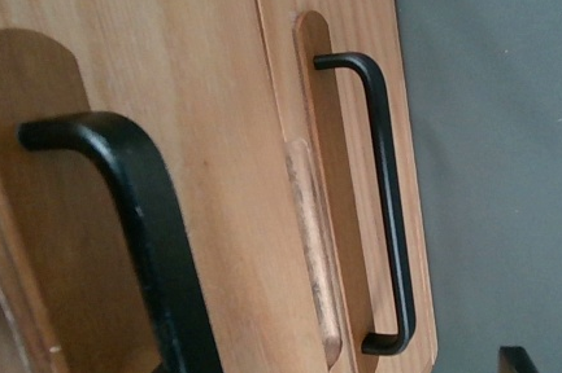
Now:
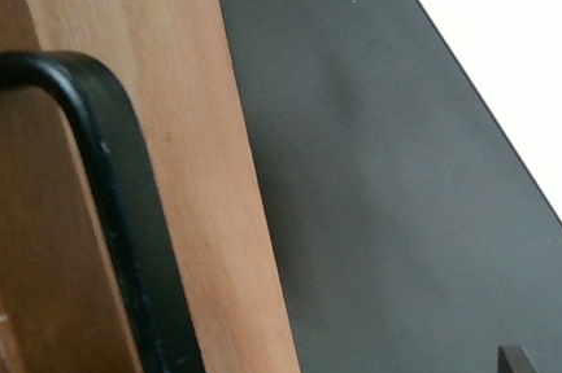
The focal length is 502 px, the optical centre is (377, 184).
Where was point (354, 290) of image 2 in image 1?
[517, 286]
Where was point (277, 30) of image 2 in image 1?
[458, 0]
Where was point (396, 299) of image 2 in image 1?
out of view
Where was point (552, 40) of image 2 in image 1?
out of view
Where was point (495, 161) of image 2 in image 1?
out of view
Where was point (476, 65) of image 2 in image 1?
out of view
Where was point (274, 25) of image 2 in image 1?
out of view
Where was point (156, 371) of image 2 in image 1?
on the gripper
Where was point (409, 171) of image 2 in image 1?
out of view
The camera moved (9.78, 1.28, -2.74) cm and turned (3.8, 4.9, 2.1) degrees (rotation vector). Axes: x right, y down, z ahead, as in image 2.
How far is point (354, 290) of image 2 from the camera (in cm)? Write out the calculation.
In image 1: (517, 286)
Lens distortion: small
With the camera's turn undone = (517, 286) rotated by (-3.8, -4.9, -2.1) degrees = (478, 314)
Parallax in x = 478 - 354 = 124 px
Pixels from centre = 478 - 377 = 101 px
Depth = (focal length · move right - pixels from centre · move ahead) / parallax = (502 · 9.78 - 101 · (-2.74)) / 124 = (4909.56 - (-276.74)) / 124 = 5186.3 / 124 = 41.8 cm
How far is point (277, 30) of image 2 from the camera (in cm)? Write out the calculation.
In image 1: (458, 0)
Lens distortion: small
With the camera's turn undone = (458, 0) rotated by (-3.8, -4.9, -2.1) degrees = (407, 36)
Parallax in x = 407 - 277 = 130 px
Pixels from centre = 407 - 377 = 30 px
Depth = (focal length · move right - pixels from centre · move ahead) / parallax = (502 · 9.78 - 30 · (-2.74)) / 130 = (4909.56 - (-82.2)) / 130 = 4991.76 / 130 = 38.4 cm
